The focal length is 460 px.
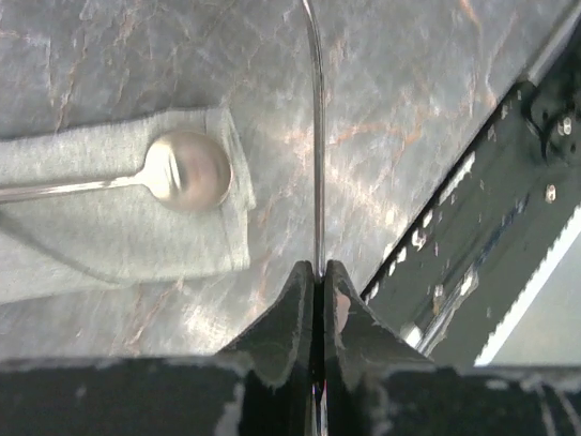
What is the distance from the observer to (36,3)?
0.857ft

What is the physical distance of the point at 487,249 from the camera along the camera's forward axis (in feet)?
1.172

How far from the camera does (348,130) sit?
317mm

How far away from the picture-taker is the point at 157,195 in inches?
10.69

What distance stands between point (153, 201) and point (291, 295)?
18.2 cm

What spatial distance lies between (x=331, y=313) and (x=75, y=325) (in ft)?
0.788

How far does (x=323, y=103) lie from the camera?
0.310m

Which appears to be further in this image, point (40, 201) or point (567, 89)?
point (567, 89)

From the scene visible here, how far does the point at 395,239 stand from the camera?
1.106 ft

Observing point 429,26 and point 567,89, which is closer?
point 429,26

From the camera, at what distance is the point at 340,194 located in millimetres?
321

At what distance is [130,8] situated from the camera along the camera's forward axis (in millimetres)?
273

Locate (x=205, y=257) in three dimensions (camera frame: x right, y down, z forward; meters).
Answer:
(-0.050, 0.024, 0.281)

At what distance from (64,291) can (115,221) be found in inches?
1.86

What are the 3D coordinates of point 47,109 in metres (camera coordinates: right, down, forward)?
(-0.136, -0.061, 0.270)

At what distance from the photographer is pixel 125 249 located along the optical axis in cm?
27.0

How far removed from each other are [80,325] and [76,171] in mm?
95

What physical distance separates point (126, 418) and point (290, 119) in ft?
0.934

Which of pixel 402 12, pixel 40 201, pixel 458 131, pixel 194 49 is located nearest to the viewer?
pixel 40 201

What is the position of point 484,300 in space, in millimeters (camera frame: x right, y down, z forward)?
(157, 67, 362)

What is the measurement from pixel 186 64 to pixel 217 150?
6.3 cm

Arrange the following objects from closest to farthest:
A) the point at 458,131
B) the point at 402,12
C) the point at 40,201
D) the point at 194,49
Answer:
the point at 40,201
the point at 194,49
the point at 402,12
the point at 458,131

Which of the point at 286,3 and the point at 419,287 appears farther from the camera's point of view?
the point at 419,287
